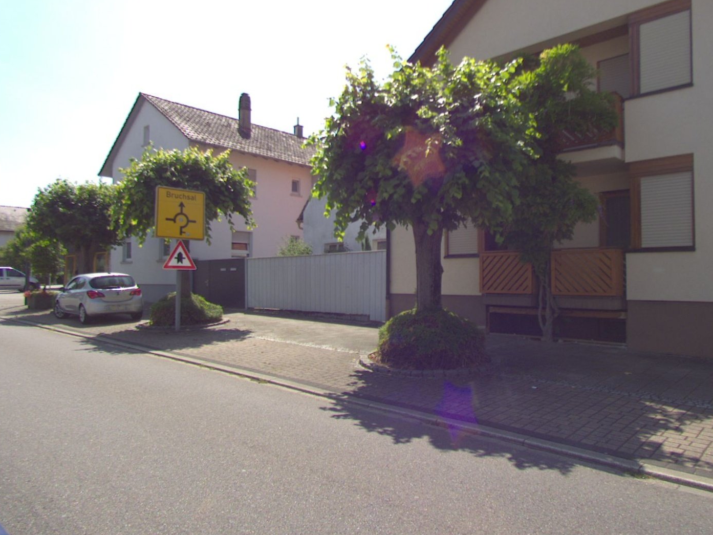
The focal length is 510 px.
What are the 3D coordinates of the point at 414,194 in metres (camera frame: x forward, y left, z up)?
(6.88, -0.80, 0.97)

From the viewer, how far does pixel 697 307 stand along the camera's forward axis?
27.8ft

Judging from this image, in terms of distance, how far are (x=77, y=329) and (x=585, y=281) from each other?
42.1 feet

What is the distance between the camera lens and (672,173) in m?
8.82

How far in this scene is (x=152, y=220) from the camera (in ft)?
46.9

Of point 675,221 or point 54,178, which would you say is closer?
point 675,221

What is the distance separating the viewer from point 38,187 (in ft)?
65.6

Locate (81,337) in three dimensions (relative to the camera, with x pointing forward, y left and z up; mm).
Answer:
(12802, 6697, -1654)

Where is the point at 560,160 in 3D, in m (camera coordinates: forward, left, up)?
(9.74, -3.97, 2.02)

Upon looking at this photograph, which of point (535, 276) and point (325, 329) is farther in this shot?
point (325, 329)

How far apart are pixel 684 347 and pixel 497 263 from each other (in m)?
3.72

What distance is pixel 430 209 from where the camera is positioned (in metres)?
8.39

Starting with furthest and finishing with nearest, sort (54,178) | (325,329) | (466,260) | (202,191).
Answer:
(54,178) > (202,191) > (325,329) > (466,260)

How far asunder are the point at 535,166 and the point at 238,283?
502 inches

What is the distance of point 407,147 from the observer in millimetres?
7284

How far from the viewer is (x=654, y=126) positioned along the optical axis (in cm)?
898

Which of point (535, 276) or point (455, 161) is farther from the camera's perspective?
point (535, 276)

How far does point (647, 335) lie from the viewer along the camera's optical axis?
29.8ft

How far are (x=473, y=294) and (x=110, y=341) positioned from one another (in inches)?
326

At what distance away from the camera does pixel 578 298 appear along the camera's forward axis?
959cm

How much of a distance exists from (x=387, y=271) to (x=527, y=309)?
13.0 ft

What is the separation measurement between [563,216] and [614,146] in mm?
1775

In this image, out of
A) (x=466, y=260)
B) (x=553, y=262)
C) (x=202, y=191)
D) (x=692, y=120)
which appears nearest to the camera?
(x=692, y=120)
